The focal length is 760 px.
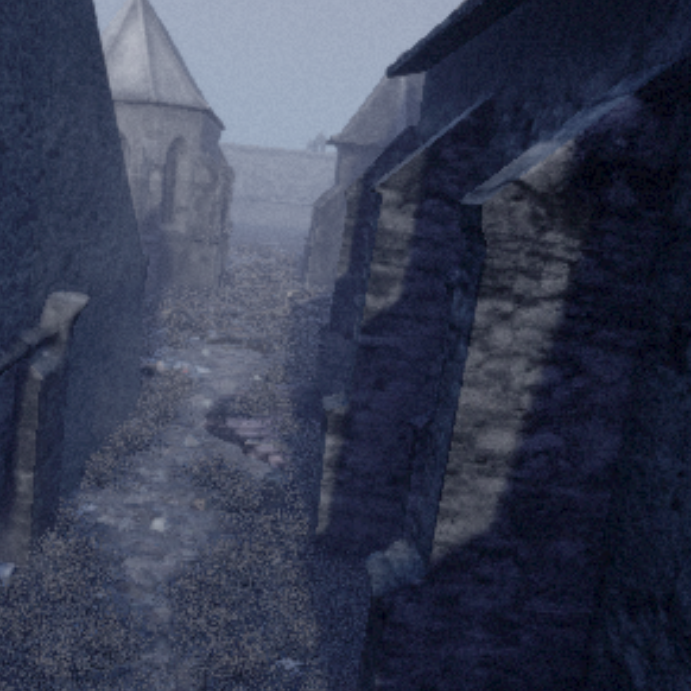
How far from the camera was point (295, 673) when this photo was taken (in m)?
8.10

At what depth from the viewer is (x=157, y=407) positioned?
1566 centimetres

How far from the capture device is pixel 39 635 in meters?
7.60

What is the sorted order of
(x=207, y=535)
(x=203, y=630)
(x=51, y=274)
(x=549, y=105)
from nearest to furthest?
(x=549, y=105)
(x=203, y=630)
(x=51, y=274)
(x=207, y=535)

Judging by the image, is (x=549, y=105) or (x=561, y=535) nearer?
(x=561, y=535)

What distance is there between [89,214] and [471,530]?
24.0 ft

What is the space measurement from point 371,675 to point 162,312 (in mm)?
19391

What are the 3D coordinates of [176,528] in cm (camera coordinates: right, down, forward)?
(-244, 254, 1076)

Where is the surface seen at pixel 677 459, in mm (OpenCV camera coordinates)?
(1862, 624, 4821)

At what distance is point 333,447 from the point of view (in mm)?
9874

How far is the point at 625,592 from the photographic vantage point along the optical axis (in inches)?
209

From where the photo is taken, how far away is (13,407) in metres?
8.45

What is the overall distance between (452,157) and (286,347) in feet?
46.9

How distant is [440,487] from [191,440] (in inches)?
361

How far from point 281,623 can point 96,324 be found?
564 cm

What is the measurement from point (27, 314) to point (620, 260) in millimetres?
6395

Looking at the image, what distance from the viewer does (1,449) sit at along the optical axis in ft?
27.4

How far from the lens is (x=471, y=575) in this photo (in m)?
5.63

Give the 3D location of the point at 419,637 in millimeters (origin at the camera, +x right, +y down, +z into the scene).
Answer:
(459, 2020, 5702)

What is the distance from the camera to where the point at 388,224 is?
30.7 ft

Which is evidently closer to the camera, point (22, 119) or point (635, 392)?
point (635, 392)

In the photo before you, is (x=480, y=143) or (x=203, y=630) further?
(x=480, y=143)

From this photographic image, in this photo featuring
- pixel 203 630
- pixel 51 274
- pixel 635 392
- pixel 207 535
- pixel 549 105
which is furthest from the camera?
pixel 207 535
